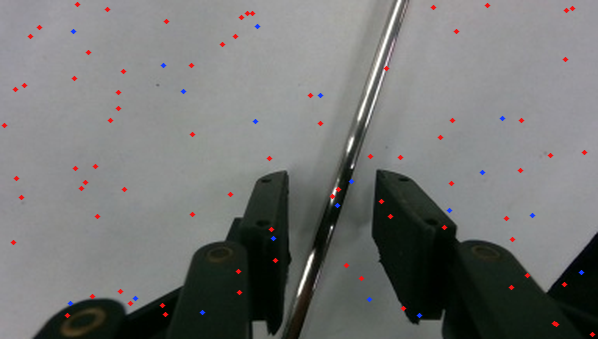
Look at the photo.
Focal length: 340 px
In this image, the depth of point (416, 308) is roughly 0.074 meters.
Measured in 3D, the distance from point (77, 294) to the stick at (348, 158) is 0.103 meters.
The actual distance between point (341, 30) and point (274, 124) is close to 0.037 meters.
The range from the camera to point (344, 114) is 0.113 meters.
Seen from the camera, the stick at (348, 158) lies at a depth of 0.114 meters.
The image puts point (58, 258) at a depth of 0.114 meters.
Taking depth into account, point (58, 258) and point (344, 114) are 0.107 meters apart.
